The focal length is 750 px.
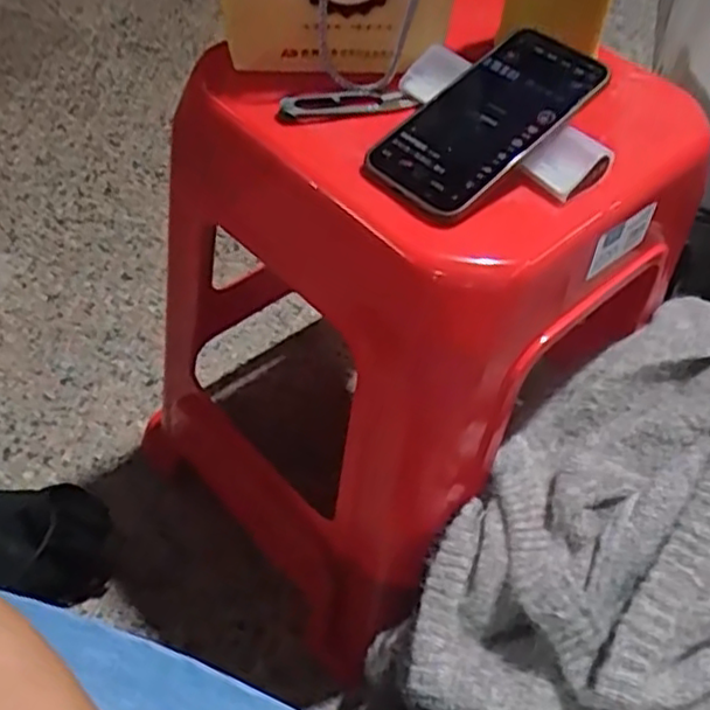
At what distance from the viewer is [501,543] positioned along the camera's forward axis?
544mm

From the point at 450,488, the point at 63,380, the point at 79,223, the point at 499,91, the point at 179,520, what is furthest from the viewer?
the point at 79,223

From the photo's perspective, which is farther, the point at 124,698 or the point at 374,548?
the point at 374,548

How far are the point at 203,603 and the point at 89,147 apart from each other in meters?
0.732

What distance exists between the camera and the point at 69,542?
0.719m

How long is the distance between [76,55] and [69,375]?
65.4 centimetres

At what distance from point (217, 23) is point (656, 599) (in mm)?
1214

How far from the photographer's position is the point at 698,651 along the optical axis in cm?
47.9

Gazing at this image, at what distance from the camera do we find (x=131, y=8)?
53.81 inches

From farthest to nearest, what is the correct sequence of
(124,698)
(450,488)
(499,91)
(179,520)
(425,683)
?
(179,520) → (450,488) → (425,683) → (499,91) → (124,698)

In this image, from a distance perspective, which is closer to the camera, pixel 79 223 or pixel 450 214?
pixel 450 214

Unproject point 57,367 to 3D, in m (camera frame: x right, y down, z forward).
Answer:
(-0.363, 0.015, 0.917)

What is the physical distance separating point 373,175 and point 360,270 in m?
0.058

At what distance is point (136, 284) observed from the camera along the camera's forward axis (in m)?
1.011

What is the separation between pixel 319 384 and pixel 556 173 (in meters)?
0.520

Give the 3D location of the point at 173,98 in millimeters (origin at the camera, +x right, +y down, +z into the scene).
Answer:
(-303, -427, 1251)

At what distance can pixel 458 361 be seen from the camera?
50.2cm

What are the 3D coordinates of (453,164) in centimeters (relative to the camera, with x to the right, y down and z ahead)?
(5.8, -11.2, 43.9)

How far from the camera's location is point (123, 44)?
1.311 meters

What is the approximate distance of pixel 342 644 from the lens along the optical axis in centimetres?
70.4

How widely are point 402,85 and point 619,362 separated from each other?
277 millimetres

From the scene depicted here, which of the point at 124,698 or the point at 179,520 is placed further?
the point at 179,520

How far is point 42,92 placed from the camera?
120.7 cm
